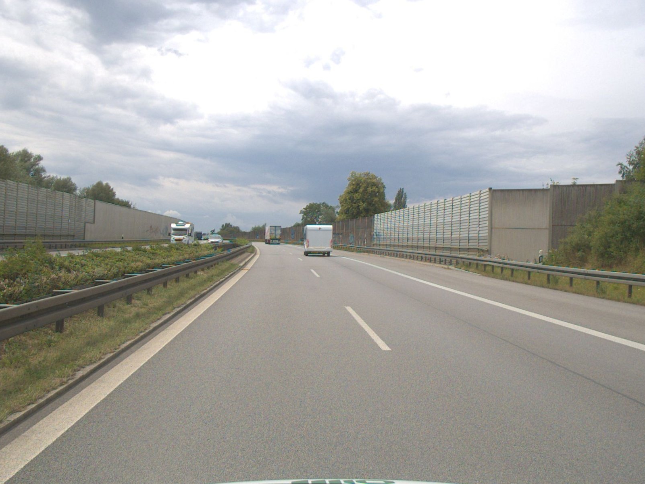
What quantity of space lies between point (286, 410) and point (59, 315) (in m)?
3.39

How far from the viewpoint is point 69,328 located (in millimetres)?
9198

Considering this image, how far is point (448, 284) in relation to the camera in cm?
2379

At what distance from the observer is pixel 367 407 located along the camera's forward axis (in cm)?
607

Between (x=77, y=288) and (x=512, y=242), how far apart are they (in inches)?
1130

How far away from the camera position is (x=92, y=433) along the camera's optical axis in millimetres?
5100

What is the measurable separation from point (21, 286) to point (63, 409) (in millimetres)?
2586

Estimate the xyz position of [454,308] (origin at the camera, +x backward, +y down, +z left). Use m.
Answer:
(-15.36, 1.49, -3.10)

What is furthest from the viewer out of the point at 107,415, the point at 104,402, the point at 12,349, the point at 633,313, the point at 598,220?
the point at 598,220

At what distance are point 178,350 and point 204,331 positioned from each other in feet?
6.26

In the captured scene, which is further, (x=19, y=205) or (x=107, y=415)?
(x=19, y=205)

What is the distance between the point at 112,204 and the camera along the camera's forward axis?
75.0 metres

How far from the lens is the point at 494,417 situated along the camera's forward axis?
590 cm

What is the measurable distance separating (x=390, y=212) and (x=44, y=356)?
59.7 meters

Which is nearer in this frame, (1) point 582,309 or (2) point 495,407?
(2) point 495,407

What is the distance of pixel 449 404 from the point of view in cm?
625

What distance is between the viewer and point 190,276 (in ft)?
68.4

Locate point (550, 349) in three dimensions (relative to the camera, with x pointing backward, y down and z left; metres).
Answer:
(-9.67, 1.50, -3.36)

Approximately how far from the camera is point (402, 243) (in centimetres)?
5952

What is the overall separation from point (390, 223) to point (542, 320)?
5280cm

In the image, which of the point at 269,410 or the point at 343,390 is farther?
the point at 343,390

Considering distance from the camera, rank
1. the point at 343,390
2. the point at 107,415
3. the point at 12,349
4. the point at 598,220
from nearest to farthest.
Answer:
1. the point at 107,415
2. the point at 343,390
3. the point at 12,349
4. the point at 598,220

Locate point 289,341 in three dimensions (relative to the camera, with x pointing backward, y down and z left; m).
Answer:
(-9.92, 1.44, 0.50)
